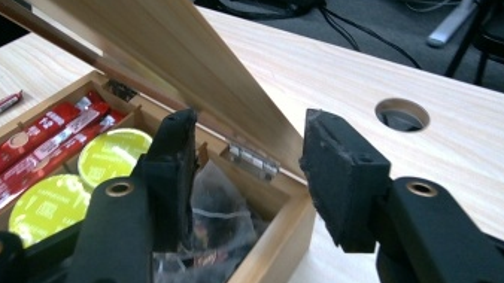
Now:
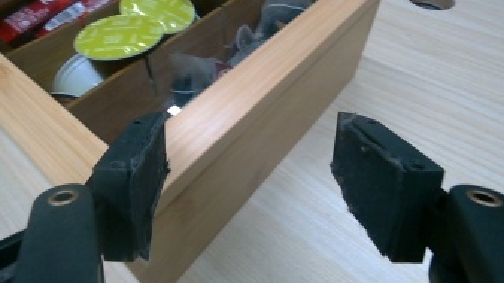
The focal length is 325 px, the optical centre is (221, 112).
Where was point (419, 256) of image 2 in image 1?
on the gripper
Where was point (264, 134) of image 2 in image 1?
out of view
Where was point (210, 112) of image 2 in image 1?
out of view
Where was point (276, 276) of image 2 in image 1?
out of view
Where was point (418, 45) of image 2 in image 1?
hidden
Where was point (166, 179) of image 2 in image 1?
out of view
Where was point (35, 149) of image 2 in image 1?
out of view
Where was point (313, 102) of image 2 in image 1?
out of view
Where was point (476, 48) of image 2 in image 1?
[455, 193]
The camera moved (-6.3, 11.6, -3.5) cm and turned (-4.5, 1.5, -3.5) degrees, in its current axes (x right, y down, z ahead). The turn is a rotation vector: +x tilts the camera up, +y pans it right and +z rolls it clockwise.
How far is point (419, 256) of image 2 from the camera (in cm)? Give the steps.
Same point in image 1: it moves with the camera, so can't triangulate
Depth by eye ≈ 7.3 cm
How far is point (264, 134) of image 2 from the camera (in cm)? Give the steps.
Same point in image 1: out of view, so can't triangulate
Depth by eye ≈ 17.4 cm
